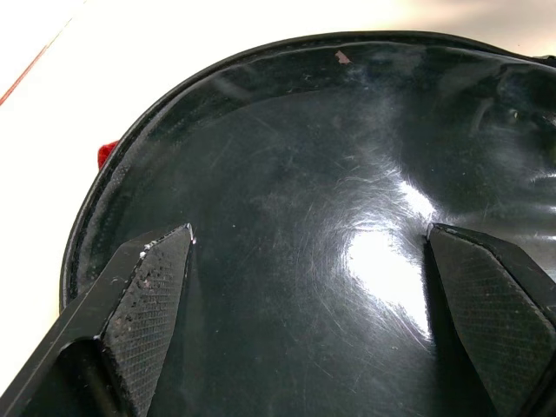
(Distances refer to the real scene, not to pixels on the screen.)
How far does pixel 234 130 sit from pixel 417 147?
66mm

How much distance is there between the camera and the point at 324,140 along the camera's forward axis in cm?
12.4

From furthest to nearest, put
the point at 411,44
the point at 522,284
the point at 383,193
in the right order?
the point at 411,44, the point at 383,193, the point at 522,284

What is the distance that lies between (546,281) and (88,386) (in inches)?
3.31

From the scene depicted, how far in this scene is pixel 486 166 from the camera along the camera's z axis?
0.11 m

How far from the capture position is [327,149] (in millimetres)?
122

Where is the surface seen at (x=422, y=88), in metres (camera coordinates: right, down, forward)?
(0.056, -0.048, 0.132)

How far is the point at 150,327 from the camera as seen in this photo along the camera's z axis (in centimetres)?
7.2

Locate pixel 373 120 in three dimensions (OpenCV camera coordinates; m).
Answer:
(0.036, -0.034, 0.127)

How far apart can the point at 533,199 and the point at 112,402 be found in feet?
0.41

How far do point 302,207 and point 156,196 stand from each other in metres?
0.05

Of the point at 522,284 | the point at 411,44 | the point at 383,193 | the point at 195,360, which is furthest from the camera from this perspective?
the point at 411,44

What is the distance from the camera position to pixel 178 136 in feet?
0.42

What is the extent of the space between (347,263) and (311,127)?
55 mm

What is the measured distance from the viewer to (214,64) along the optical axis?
135 millimetres

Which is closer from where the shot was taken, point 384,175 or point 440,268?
point 440,268

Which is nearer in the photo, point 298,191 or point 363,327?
point 363,327

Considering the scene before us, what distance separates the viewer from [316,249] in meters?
0.10

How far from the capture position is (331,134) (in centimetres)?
12.5

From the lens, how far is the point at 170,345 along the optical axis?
0.09 m

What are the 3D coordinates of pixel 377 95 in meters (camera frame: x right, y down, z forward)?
(0.039, -0.045, 0.132)

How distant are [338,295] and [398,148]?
0.06m

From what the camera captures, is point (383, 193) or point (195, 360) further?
point (383, 193)
